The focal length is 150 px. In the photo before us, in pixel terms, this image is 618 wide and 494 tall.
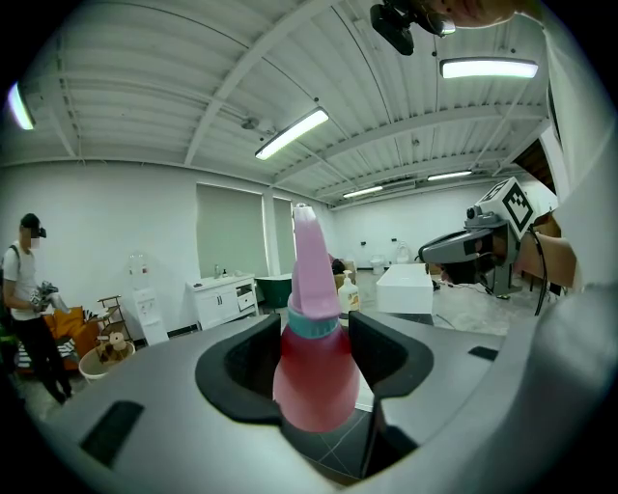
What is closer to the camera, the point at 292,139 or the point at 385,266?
the point at 292,139

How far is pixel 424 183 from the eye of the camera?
11.754 ft

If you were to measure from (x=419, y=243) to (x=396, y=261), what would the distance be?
37.97 inches

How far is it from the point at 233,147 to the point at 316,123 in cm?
139.7

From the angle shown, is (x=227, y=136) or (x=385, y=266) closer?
(x=227, y=136)

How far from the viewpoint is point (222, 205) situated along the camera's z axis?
246.8cm

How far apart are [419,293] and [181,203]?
11.763ft

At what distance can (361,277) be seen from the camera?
4341 millimetres

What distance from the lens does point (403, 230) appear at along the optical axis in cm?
430.3

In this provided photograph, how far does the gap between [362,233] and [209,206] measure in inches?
183.60

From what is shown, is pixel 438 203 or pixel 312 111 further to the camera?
pixel 438 203

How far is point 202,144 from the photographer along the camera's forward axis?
62.69 inches

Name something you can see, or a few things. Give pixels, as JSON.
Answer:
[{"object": "person", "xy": [25, 297]}]

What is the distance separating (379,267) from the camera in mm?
4457

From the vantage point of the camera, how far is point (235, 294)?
2.041 metres

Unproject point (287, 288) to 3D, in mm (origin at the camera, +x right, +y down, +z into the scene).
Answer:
(-433, 850, 2670)

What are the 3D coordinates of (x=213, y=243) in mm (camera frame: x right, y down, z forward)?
(-1697, -11, 2297)

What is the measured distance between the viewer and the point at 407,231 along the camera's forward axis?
4231mm
